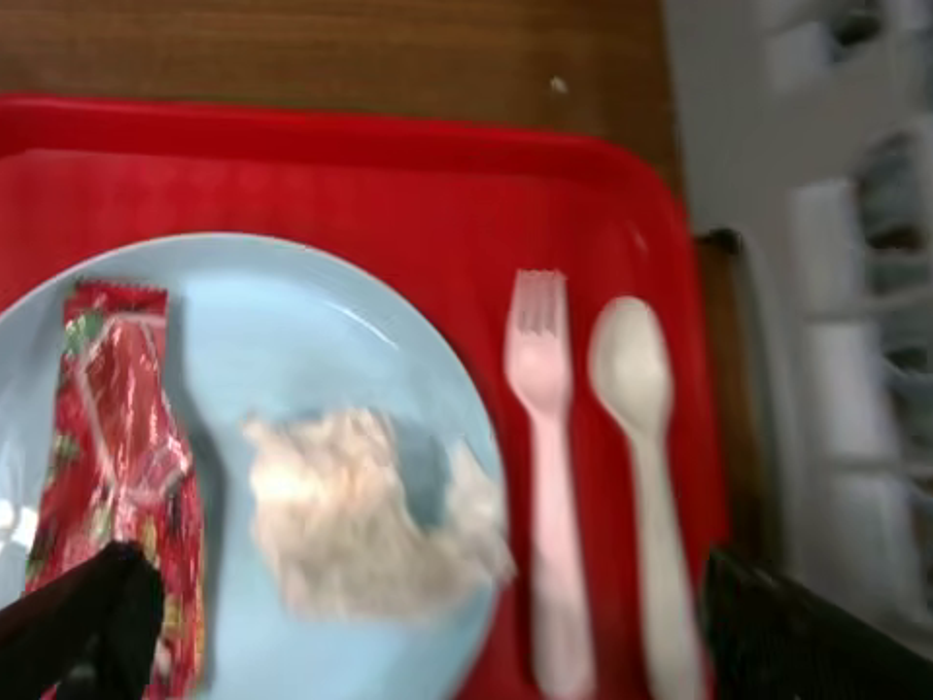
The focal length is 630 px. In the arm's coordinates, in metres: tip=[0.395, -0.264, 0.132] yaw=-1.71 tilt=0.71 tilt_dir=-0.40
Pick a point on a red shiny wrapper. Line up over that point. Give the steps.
Red shiny wrapper: pixel (115, 457)
Going straight down, the gripper lands at: (347, 529)
Gap right in the image ≈ -0.074 m
Gap up in the image ≈ 0.023 m
Image right, in the arm's axes = (cos(yaw), sin(yaw)) = (cos(-1.71), sin(-1.71)) = (-0.139, -0.990)
Image up, in the arm's axes = (-sin(yaw), cos(yaw)) = (0.990, -0.139)
Move = gap right × image right + gap up × image up = -0.074 × (-0.139, -0.990) + 0.023 × (0.990, -0.139) = (0.033, 0.070) m
New position = tip + move = (0.395, -0.264) + (0.033, 0.070) = (0.428, -0.194) m
Length of the move = √(0.033² + 0.070²) = 0.077 m
Lined up already (within 0.02 m)? 0.077 ≥ 0.02, so no
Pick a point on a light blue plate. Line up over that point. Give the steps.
Light blue plate: pixel (315, 370)
Going straight down, the gripper lands at: (347, 529)
Gap right in the image ≈ -0.013 m
Gap up in the image ≈ 0.056 m
Image right, in the arm's axes = (cos(yaw), sin(yaw)) = (cos(-1.71), sin(-1.71)) = (-0.139, -0.990)
Image up, in the arm's axes = (-sin(yaw), cos(yaw)) = (0.990, -0.139)
Move = gap right × image right + gap up × image up = -0.013 × (-0.139, -0.990) + 0.056 × (0.990, -0.139) = (0.057, 0.005) m
New position = tip + move = (0.395, -0.264) + (0.057, 0.005) = (0.452, -0.259) m
Length of the move = √(0.057² + 0.005²) = 0.057 m
Lined up already (within 0.02 m)? 0.057 ≥ 0.02, so no
